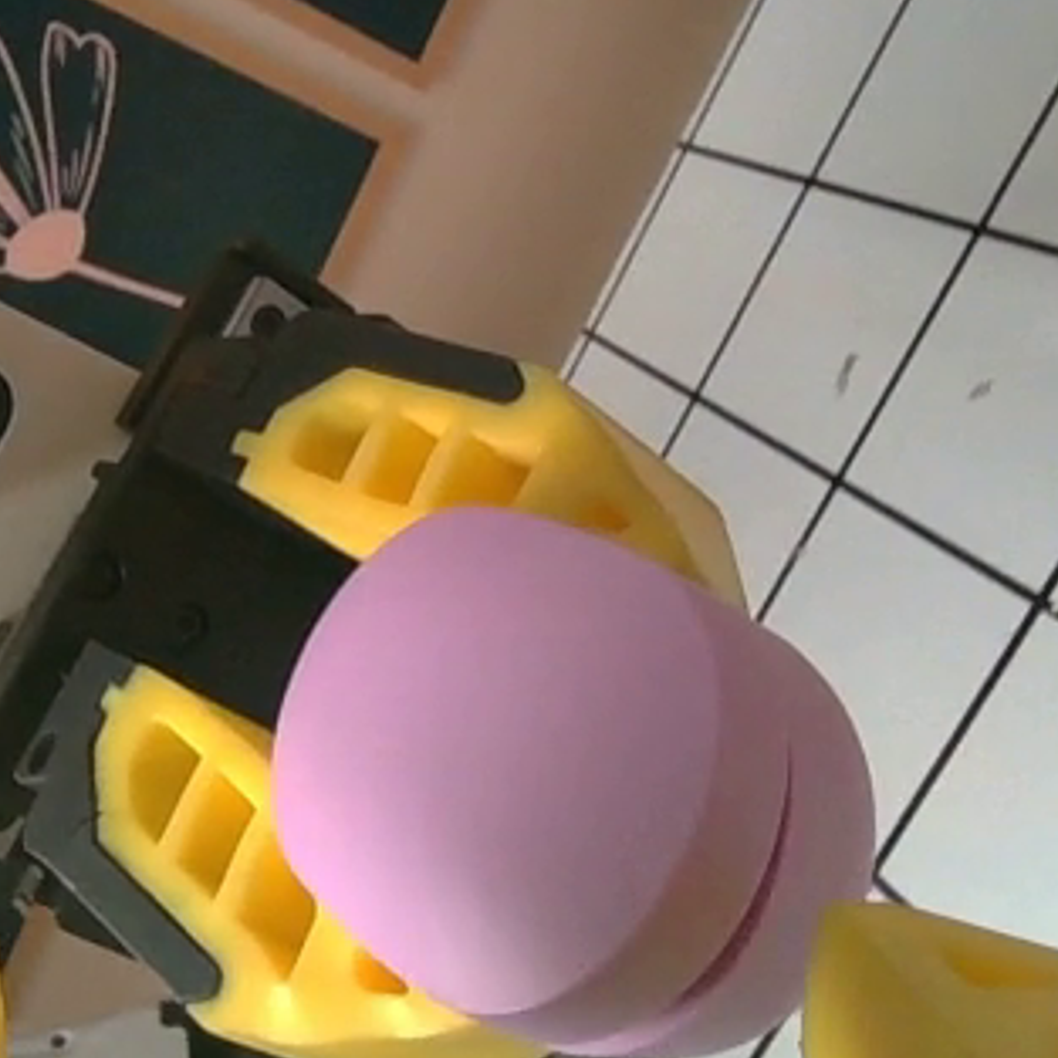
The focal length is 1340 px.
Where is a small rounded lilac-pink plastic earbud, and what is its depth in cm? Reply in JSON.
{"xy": [569, 792], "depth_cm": 10.6}
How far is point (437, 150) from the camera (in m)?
0.69
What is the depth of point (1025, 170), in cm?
45.6
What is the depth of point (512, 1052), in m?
0.13
